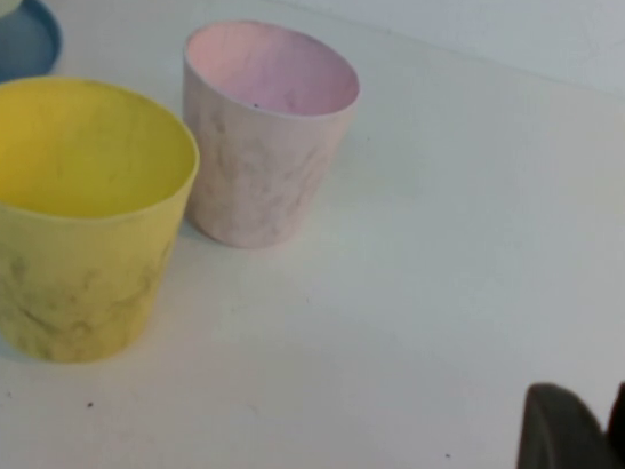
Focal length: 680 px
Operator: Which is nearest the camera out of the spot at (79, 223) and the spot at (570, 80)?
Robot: the spot at (79, 223)
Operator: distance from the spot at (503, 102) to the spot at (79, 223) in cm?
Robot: 42.3 cm
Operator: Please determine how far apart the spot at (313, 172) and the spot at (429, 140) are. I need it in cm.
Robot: 18.0 cm
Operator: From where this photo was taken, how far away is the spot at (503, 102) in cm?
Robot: 55.3 cm
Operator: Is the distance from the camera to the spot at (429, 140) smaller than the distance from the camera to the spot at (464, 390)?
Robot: no
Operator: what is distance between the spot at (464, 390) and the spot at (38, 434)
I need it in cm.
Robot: 18.4 cm
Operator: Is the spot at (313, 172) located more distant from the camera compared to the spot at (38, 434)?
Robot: yes
